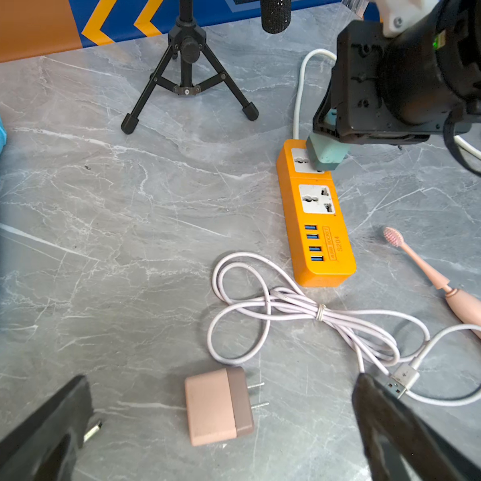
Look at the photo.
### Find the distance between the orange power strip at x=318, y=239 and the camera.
26.0 cm

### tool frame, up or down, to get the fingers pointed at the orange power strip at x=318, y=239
down

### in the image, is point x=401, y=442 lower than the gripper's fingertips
yes

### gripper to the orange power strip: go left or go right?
right

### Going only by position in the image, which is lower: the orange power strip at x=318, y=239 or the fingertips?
the fingertips

